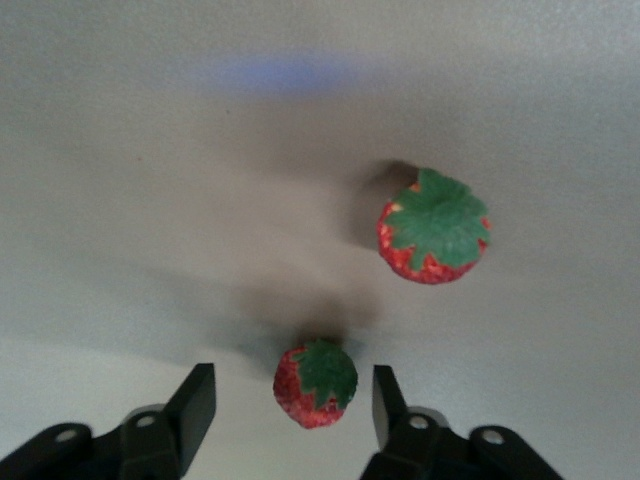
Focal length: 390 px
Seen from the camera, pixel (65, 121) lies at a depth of 118 millimeters.
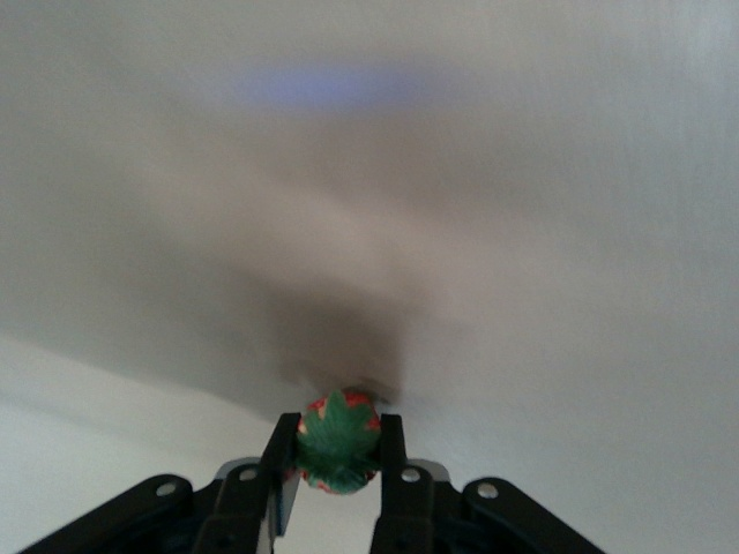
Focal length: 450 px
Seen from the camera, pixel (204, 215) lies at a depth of 128 millimeters.
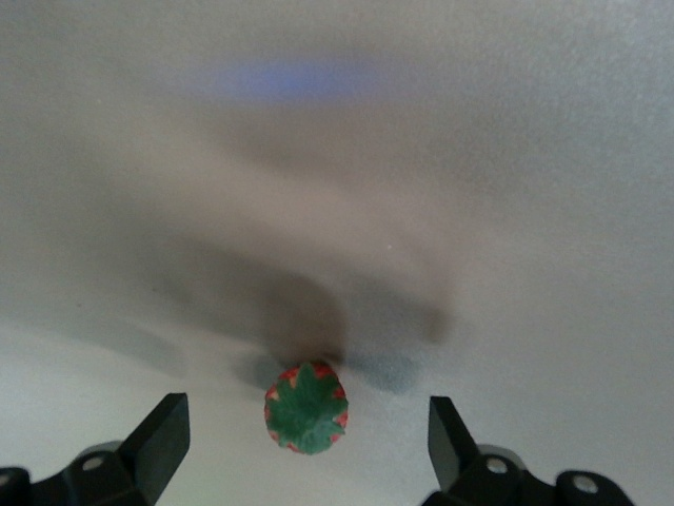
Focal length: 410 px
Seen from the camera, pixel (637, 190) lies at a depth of 112 millimeters.
